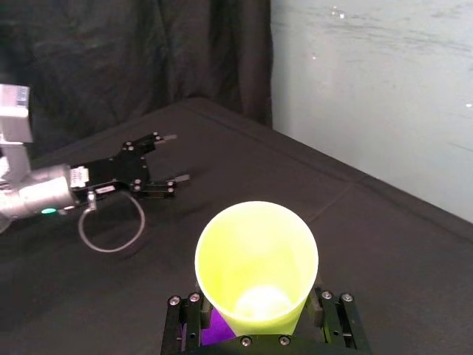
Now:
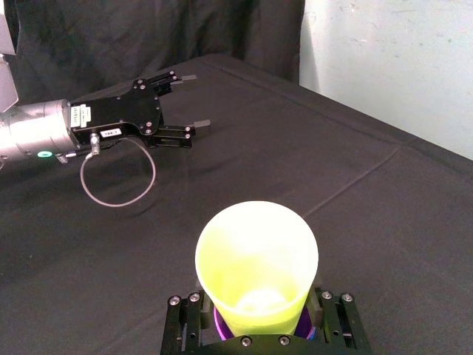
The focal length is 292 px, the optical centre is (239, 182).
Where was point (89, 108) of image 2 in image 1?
[86, 170]
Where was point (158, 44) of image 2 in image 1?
[142, 92]
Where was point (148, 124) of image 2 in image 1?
[137, 181]
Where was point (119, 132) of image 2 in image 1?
[112, 189]
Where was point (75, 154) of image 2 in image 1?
[73, 207]
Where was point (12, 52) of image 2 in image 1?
[29, 140]
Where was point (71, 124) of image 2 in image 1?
[71, 184]
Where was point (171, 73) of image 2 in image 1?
[155, 134]
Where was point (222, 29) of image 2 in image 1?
[200, 77]
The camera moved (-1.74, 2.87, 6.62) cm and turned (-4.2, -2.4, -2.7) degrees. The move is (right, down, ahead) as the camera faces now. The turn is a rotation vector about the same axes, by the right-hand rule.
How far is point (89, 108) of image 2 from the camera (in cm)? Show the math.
In image 1: (86, 170)
Lens distortion: small
With the camera's turn undone = (86, 170) rotated by (4.2, 2.4, 2.7) degrees = (102, 142)
Disparity in y = 142 - 108 = 34 px
Pixels from centre = 142 - 182 = -40 px
Depth = (focal length · move down - pixels from centre · move ahead) / disparity = (292 · 2.87 - (-40) · 6.62) / 34 = (838.04 - (-264.8)) / 34 = 1102.84 / 34 = 32.4 cm
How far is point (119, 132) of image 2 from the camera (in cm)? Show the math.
In image 1: (112, 189)
Lens distortion: small
With the camera's turn undone = (112, 189) rotated by (4.2, 2.4, 2.7) degrees = (126, 162)
Disparity in y = 162 - 132 = 30 px
Pixels from centre = 162 - 182 = -20 px
Depth = (focal length · move down - pixels from centre · move ahead) / disparity = (292 · 2.87 - (-20) · 6.62) / 30 = (838.04 - (-132.4)) / 30 = 970.44 / 30 = 32.3 cm
